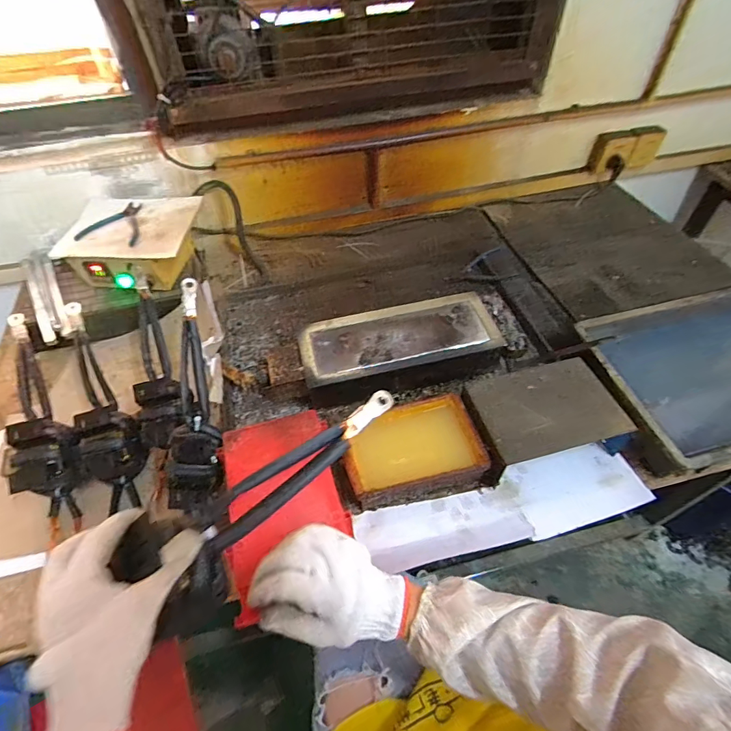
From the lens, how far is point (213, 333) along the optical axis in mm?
767

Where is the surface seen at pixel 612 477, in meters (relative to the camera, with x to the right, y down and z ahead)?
(0.366, 0.166, 0.631)

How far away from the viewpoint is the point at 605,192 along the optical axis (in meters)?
1.144

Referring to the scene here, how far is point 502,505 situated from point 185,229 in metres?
0.765

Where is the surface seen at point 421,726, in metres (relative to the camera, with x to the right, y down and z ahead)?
(0.058, 0.378, 0.444)

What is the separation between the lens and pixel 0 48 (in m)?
0.770

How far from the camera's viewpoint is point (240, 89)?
83.8cm

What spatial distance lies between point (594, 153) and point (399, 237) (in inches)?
23.61

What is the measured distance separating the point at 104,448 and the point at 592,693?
2.127ft

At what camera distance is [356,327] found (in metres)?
0.742

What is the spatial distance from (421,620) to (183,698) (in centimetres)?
37.9

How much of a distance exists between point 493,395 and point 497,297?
0.726 feet

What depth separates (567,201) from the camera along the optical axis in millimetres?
1216

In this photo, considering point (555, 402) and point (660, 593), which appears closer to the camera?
point (555, 402)

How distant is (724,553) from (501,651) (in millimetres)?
1191

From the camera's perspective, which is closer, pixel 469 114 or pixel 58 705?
pixel 58 705

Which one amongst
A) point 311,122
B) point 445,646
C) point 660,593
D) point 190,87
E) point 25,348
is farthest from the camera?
point 660,593

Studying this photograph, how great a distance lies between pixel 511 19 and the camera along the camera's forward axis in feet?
2.821

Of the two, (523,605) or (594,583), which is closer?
(523,605)

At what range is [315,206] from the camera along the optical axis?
106.3 cm

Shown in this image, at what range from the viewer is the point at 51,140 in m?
0.876

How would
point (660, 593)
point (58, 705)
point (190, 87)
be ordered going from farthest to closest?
1. point (660, 593)
2. point (190, 87)
3. point (58, 705)

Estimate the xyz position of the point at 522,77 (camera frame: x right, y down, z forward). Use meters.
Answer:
(0.355, -0.652, 0.962)
